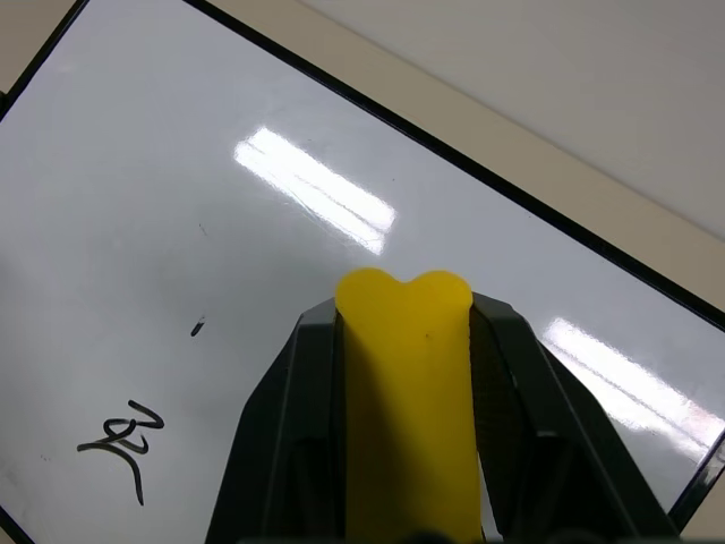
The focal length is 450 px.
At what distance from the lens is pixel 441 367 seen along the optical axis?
0.083 meters

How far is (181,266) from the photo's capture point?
162 millimetres

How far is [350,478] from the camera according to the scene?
0.268 feet

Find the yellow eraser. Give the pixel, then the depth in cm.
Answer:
[408,431], 8.2 cm

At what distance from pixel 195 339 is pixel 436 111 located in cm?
11.6

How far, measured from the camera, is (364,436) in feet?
0.273

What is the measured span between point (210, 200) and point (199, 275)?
0.028m

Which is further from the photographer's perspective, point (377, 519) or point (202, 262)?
point (202, 262)

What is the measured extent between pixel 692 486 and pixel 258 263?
0.476 ft

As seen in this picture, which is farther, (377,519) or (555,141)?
(555,141)

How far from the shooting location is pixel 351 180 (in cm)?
15.3

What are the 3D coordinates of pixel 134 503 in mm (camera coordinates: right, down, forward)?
(-78, 81, 155)

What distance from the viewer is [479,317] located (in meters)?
0.082

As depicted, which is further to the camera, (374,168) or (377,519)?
(374,168)

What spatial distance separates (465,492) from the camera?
8.0cm

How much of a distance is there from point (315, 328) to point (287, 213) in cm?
8.4

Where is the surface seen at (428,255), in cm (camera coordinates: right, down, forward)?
(2.3, -0.5, 14.3)

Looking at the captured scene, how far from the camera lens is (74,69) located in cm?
17.6
